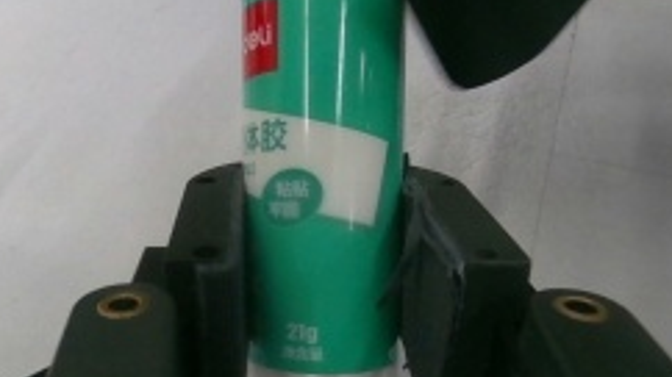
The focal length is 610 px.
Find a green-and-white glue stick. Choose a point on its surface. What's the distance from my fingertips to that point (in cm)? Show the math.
Where the fingertips would meet: pixel (304, 248), depth ≈ 10.8 cm
Green-and-white glue stick: pixel (323, 6), depth ≈ 8.2 cm
Ahead = object depth - fingertip depth = 8.2 - 10.8 = -2.6 cm
Right of the fingertips ≈ 0.2 cm
Down from the fingertips ≈ -3.2 cm
Distance = √(ahead² + right² + down²) = √((-2.6)² + 0.2² + (-3.2)²) = 4.1 cm
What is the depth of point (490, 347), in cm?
8.1
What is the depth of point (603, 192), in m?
0.20
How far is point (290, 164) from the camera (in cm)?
8.6
